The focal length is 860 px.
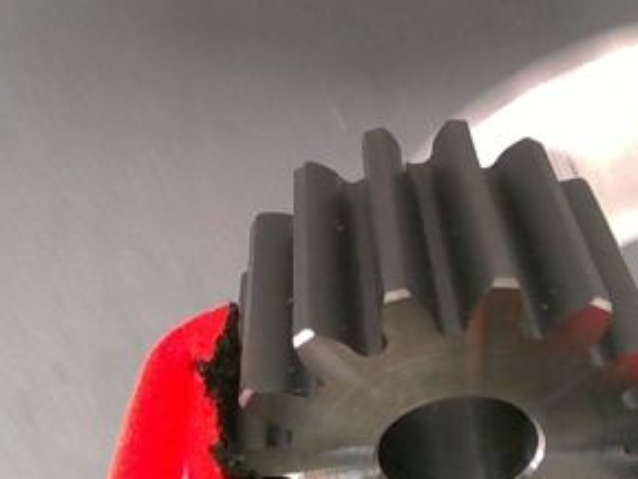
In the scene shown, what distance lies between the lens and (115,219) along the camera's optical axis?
0.17 m

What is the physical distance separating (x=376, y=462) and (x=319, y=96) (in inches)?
3.33

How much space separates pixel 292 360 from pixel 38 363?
5.28 inches

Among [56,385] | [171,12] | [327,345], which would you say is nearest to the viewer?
[327,345]

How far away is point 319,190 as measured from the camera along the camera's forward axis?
0.276ft

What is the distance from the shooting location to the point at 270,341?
0.08 meters

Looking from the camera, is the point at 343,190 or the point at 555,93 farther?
the point at 555,93

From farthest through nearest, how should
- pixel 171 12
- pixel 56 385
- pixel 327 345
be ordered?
pixel 56 385 → pixel 171 12 → pixel 327 345

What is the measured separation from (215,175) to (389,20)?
1.77 inches

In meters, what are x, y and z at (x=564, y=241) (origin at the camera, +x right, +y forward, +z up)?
(0.021, 0.075, 0.000)

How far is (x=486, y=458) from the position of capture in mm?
84

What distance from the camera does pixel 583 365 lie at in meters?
0.07

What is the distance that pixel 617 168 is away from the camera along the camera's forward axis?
0.525 ft

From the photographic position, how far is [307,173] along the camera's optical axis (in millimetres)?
86

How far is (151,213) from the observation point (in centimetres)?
16.8

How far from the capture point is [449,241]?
3.00 inches

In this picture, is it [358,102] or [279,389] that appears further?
[358,102]

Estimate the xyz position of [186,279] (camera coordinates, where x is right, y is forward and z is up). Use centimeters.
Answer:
(-2.7, 18.1, -0.8)

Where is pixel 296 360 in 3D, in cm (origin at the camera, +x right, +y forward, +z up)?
(-0.2, 7.6, -1.0)

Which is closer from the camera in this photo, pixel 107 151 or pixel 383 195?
pixel 383 195

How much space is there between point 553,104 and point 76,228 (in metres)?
0.09

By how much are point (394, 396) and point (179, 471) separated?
0.063 feet

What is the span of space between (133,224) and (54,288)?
24 millimetres
